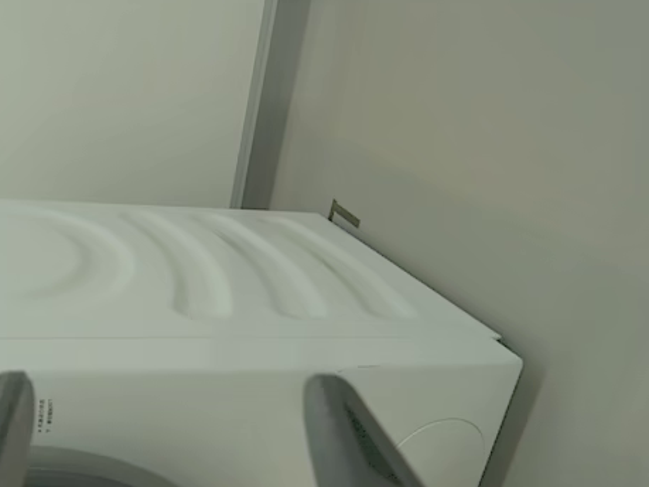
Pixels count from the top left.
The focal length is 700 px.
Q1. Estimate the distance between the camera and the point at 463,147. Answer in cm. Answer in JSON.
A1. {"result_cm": 73.7}

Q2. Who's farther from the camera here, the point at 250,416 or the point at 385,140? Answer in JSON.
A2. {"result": "point at 385,140"}

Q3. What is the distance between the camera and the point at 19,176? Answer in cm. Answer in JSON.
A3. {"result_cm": 96.1}

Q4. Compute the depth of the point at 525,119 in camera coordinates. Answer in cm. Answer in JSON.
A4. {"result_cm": 66.6}

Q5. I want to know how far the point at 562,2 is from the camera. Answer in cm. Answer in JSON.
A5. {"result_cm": 64.3}

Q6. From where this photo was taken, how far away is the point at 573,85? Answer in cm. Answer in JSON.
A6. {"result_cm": 62.4}

